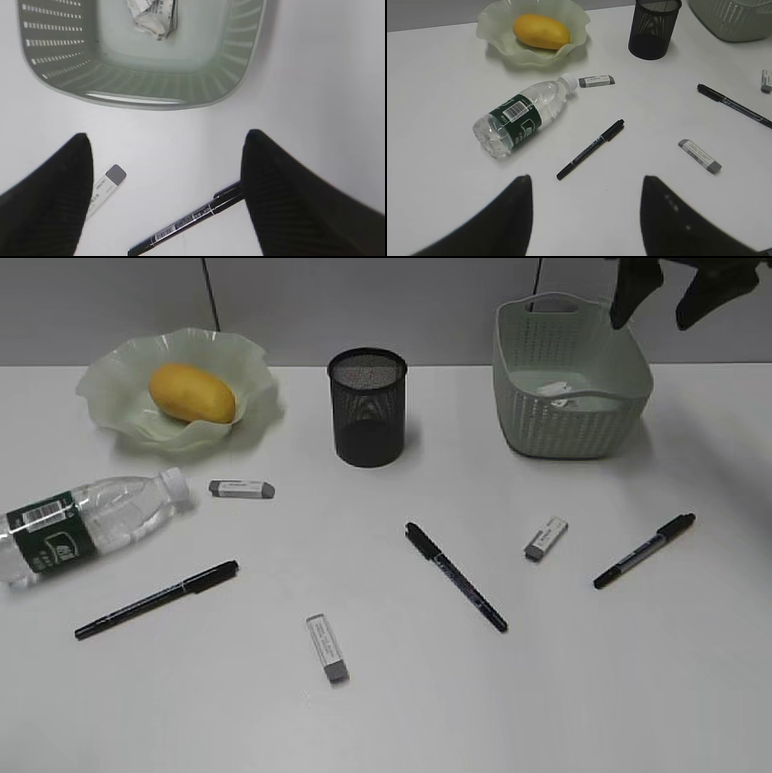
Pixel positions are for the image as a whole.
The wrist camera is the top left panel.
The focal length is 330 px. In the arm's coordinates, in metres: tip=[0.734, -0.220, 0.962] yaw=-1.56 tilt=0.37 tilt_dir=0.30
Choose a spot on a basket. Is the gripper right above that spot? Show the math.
Basket: pixel (137, 83)
Where the gripper would land: (185, 101)
Error right in the image ≈ -0.036 m
Error up in the image ≈ 0.019 m
Image right, in the arm's axes = (cos(yaw), sin(yaw)) = (cos(-1.56), sin(-1.56)) = (0.011, -1.000)
Image up, in the arm's axes = (-sin(yaw), cos(yaw)) = (1.000, 0.011)
Move = error right × image right + error up × image up = -0.036 × (0.011, -1.000) + 0.019 × (1.000, 0.011) = (0.019, 0.036) m
Target = tip + move = (0.734, -0.220) + (0.019, 0.036) = (0.753, -0.184) m
Length of the move = √(0.019² + 0.036²) = 0.041 m
Lined up (within 0.02 m)? 0.041 ≥ 0.02, so no
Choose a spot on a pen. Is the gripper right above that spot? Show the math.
Pen: pixel (187, 222)
Where the gripper would land: (185, 101)
Error right in the image ≈ 0.001 m
Error up in the image ≈ -0.112 m
Image right, in the arm's axes = (cos(yaw), sin(yaw)) = (cos(-1.56), sin(-1.56)) = (0.011, -1.000)
Image up, in the arm's axes = (-sin(yaw), cos(yaw)) = (1.000, 0.011)
Move = error right × image right + error up × image up = 0.001 × (0.011, -1.000) + (-0.112) × (1.000, 0.011) = (-0.112, -0.002) m
Target = tip + move = (0.734, -0.220) + (-0.112, -0.002) = (0.622, -0.222) m
Length of the move = √((-0.112)² + (-0.002)²) = 0.112 m
Lined up (within 0.02 m)? 0.112 ≥ 0.02, so no
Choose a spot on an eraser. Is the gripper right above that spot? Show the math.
Eraser: pixel (106, 188)
Where the gripper would land: (185, 101)
Error right in the image ≈ -0.073 m
Error up in the image ≈ -0.080 m
Image right, in the arm's axes = (cos(yaw), sin(yaw)) = (cos(-1.56), sin(-1.56)) = (0.011, -1.000)
Image up, in the arm's axes = (-sin(yaw), cos(yaw)) = (1.000, 0.011)
Move = error right × image right + error up × image up = -0.073 × (0.011, -1.000) + (-0.080) × (1.000, 0.011) = (-0.081, 0.072) m
Target = tip + move = (0.734, -0.220) + (-0.081, 0.072) = (0.653, -0.148) m
Length of the move = √((-0.081)² + 0.072²) = 0.108 m
Lined up (within 0.02 m)? 0.108 ≥ 0.02, so no
